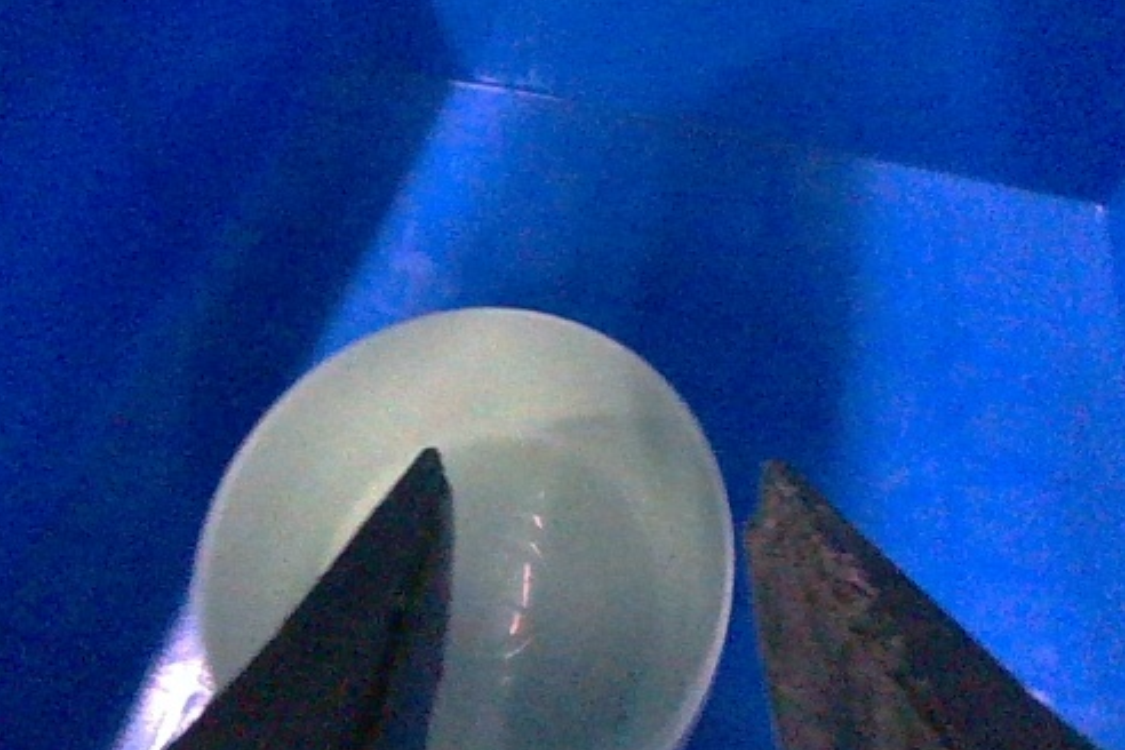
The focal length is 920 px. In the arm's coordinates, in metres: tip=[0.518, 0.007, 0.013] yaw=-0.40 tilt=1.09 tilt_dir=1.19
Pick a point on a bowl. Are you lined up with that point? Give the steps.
Bowl: at (593, 520)
Spot straight below the gripper: (582, 673)
Offset right in the image: about 0.003 m
Offset up in the image: about 0.038 m
Image right, in the arm's axes = (cos(yaw), sin(yaw)) = (cos(-0.40), sin(-0.40)) = (0.921, -0.389)
Image up, in the arm's axes = (-sin(yaw), cos(yaw)) = (0.389, 0.921)
Move = offset right * image right + offset up * image up = 0.003 * (0.921, -0.389) + 0.038 * (0.389, 0.921) = (0.018, 0.034) m
Goal = tip + move = (0.518, 0.007) + (0.018, 0.034) = (0.536, 0.041) m
Distance to move = sqrt(0.018^2 + 0.034^2) = 0.038 m
Lined up (within 0.02 m)? 0.038 >= 0.02, so no
